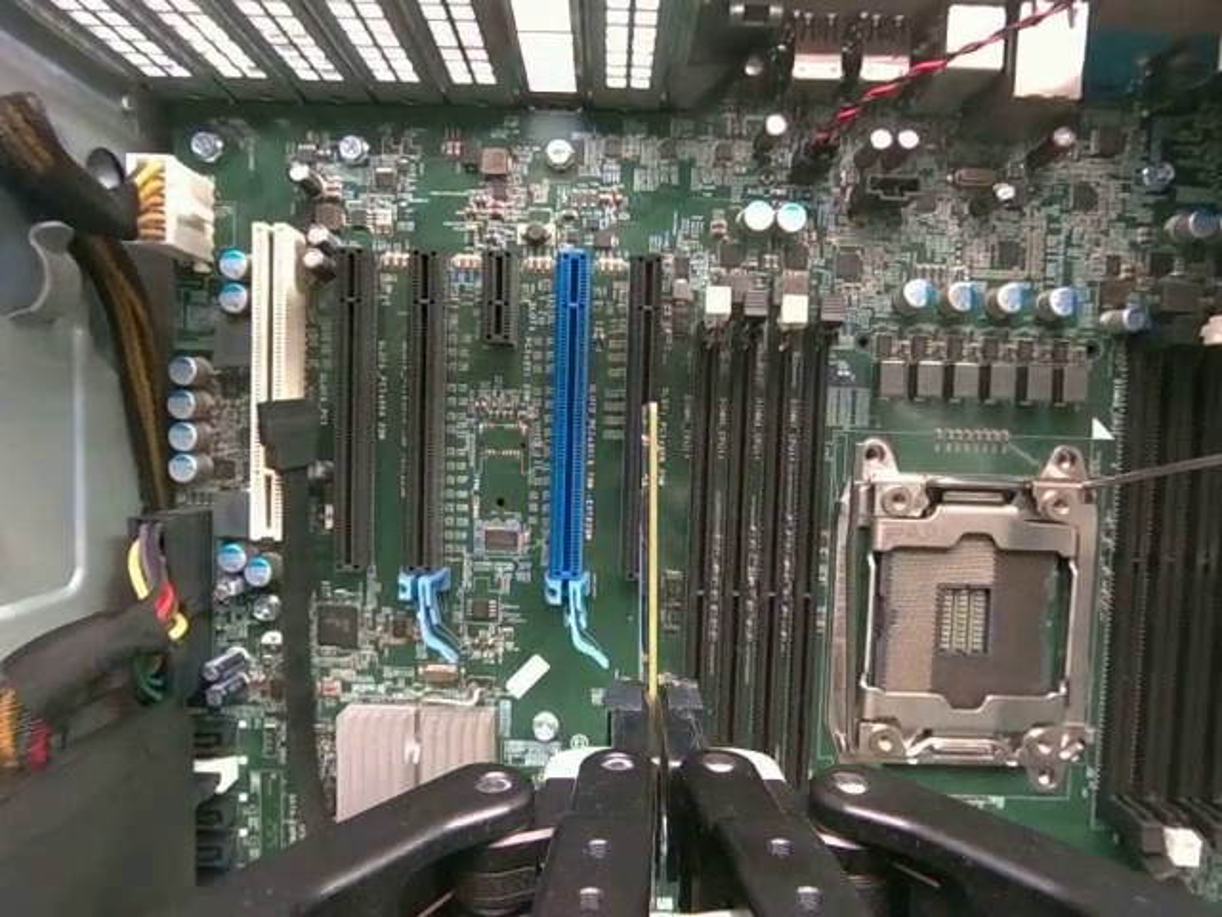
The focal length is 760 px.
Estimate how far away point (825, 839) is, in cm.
9.5
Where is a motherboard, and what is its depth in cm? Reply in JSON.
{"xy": [881, 352], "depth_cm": 21.5}
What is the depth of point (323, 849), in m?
0.08
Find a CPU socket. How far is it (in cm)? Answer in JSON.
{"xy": [965, 574], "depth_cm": 21.6}
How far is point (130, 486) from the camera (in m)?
0.21
